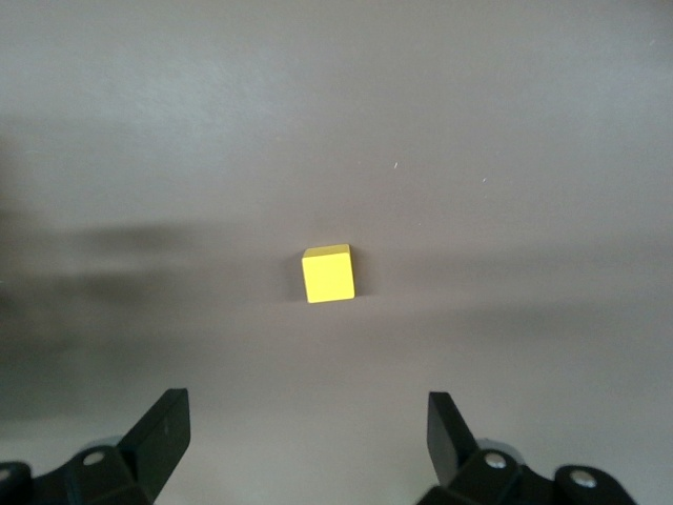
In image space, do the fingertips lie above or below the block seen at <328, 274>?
below

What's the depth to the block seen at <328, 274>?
17 inches

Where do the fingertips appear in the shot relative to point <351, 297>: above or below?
below

